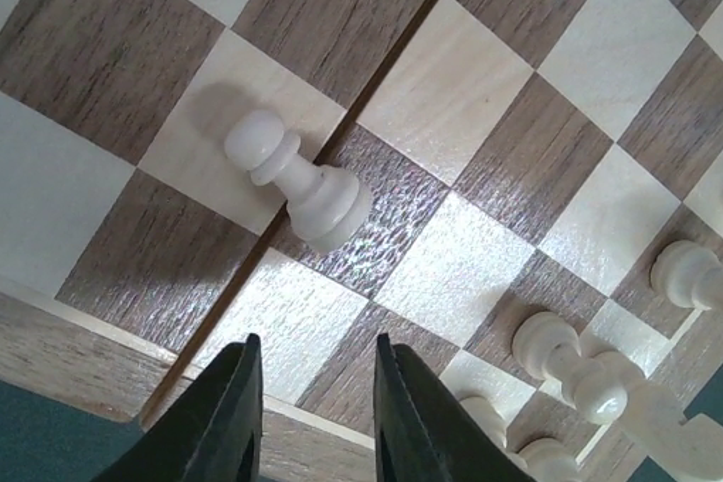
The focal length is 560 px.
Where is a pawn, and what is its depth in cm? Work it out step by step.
Pixel: (329, 203)
Edge pixels: (241, 120), (354, 233)
Span in the image = √((354 - 241)² + (233 - 120)²) = 160 px
True span ≈ 3.1 cm
Depth = focal length · true span / span in the image = 560 · 3.1 / 160 = 10.8 cm
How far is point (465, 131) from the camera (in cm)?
11.8
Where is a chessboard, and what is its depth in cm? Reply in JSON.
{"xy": [492, 26], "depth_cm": 11.2}
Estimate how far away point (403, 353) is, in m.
0.084
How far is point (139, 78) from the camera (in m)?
0.098
